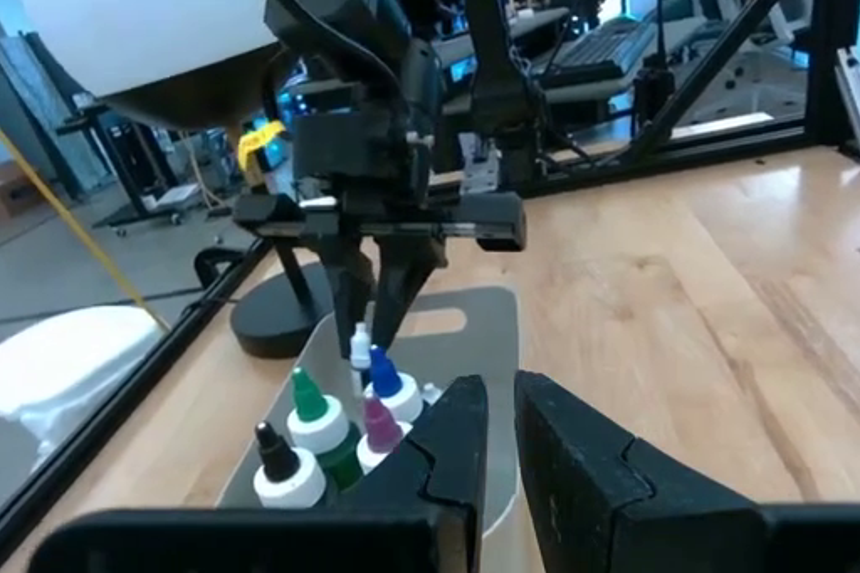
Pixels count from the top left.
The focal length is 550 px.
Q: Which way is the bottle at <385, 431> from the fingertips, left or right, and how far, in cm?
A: The left-right offset of the bottle at <385, 431> with respect to the end effector is 3.5 cm to the left.
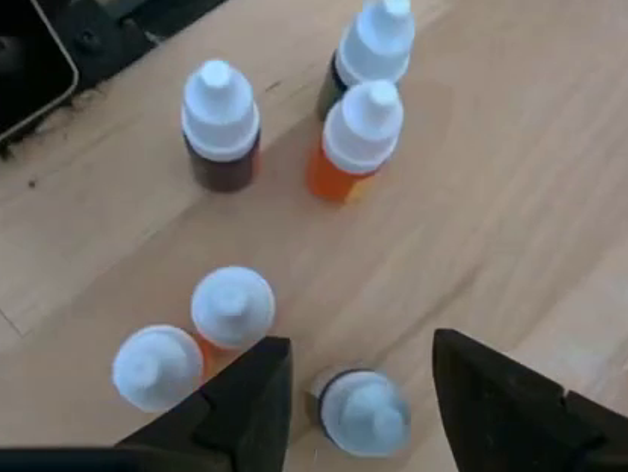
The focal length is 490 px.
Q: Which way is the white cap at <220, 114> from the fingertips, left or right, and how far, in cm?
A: The left-right offset of the white cap at <220, 114> with respect to the end effector is 3.0 cm to the left.
